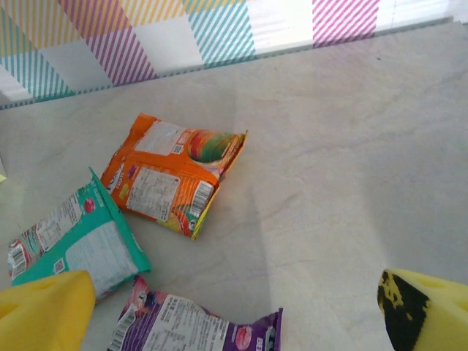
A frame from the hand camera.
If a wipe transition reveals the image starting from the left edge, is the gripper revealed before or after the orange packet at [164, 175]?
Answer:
after
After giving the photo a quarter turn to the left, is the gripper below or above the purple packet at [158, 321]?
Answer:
above
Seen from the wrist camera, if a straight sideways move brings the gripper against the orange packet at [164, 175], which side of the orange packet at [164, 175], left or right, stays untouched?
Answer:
left
